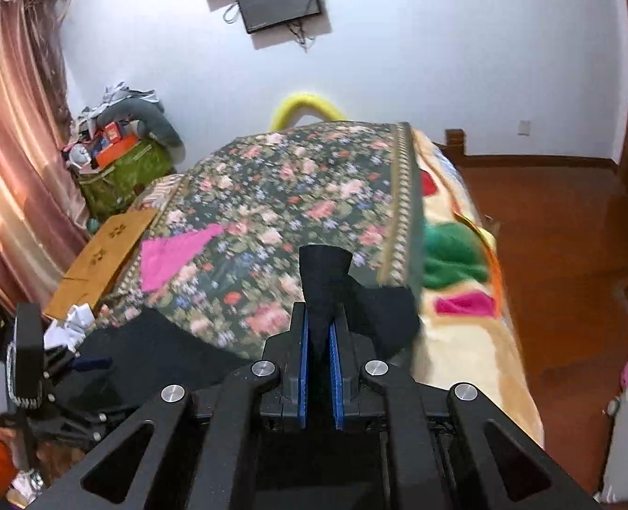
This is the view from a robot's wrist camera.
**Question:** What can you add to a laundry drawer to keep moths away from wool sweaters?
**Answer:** Cedar blocks or lavender sachets

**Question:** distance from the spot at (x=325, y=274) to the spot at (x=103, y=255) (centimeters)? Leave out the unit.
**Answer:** 100.1

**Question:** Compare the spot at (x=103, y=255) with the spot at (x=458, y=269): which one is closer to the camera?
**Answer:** spot at (x=458, y=269)

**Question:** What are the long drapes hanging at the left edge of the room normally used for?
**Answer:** Curtains are normally used to block light and give privacy at a window.

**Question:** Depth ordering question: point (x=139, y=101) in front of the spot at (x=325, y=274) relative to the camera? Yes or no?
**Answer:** no

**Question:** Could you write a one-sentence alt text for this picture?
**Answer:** A black gripper holds up a piece of dark fabric in front of a bed with a floral cover in a white-walled room.

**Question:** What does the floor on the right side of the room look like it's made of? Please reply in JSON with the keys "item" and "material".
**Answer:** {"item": "floor", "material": "wood or wood-look boards"}

